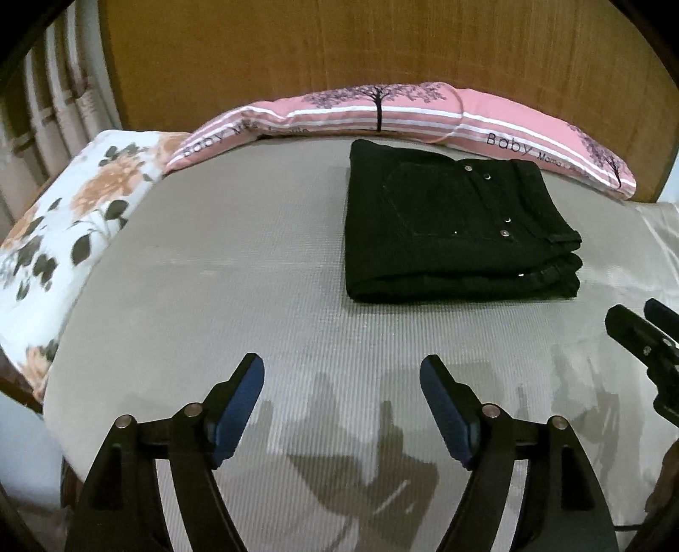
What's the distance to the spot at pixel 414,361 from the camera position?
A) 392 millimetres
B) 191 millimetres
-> B
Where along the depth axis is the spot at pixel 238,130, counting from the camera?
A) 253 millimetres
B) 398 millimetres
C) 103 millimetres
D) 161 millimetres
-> B
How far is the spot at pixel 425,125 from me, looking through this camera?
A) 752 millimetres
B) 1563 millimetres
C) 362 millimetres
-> C
